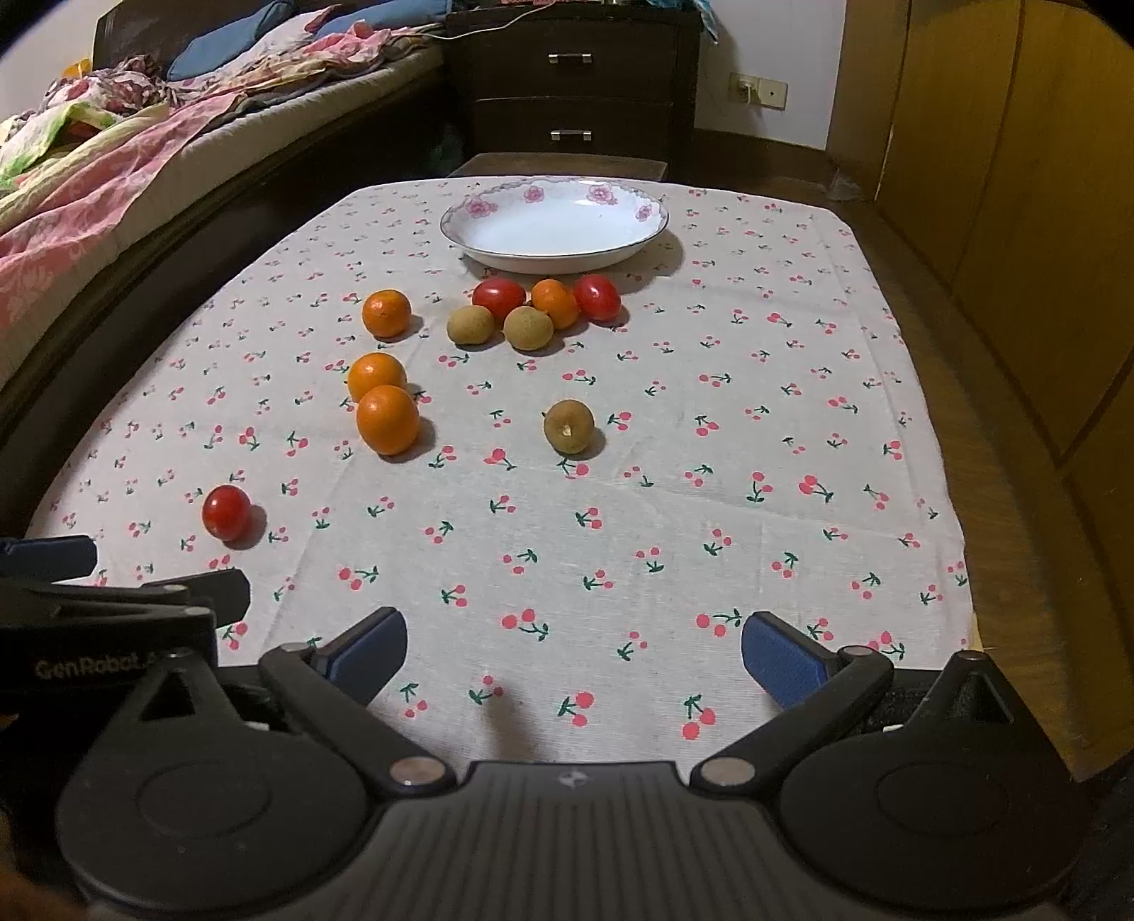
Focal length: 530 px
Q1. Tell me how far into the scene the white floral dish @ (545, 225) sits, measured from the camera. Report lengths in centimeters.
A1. Estimated at 43.7 cm.

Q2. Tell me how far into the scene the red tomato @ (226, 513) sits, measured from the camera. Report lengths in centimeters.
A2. Estimated at 22.4 cm.

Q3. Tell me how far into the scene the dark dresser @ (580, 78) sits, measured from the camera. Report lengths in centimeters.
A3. Estimated at 92.1 cm.

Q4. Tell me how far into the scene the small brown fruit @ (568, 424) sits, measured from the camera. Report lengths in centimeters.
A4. Estimated at 25.8 cm.

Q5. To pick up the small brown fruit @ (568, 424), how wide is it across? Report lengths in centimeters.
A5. roughly 2.5 cm

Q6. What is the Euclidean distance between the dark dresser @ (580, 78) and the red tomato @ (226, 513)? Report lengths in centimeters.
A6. Close to 118.8 cm.

